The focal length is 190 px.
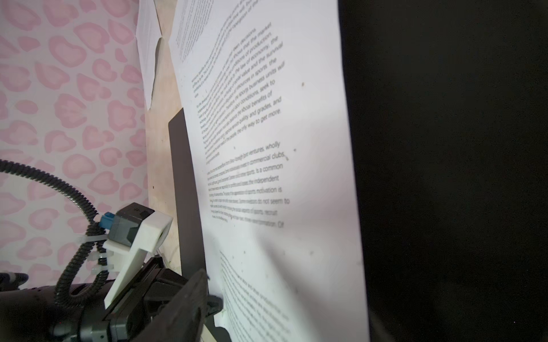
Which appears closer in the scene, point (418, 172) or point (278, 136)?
point (418, 172)

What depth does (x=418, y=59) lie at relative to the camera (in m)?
0.07

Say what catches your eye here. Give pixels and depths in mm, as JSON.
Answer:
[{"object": "printed sheet", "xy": [267, 133], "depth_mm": 109}]

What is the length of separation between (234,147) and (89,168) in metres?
0.70

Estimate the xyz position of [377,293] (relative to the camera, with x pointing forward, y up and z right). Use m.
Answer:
(0.094, -0.056, 0.051)

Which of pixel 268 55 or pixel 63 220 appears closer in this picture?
pixel 268 55

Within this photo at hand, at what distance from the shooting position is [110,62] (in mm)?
588

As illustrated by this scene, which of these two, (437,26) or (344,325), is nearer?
(437,26)

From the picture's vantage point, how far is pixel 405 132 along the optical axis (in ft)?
0.26

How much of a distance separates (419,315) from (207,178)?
19.6 centimetres

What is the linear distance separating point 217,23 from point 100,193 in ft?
2.31

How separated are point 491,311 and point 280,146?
9.7 cm

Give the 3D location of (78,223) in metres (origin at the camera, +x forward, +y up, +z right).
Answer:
(0.592, -0.151, -0.600)

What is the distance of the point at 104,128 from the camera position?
0.60m

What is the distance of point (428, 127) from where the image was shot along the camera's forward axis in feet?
0.24

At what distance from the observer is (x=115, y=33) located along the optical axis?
587 mm

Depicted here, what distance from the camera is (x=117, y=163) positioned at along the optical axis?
0.63 m

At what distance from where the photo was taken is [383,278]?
9.1 cm
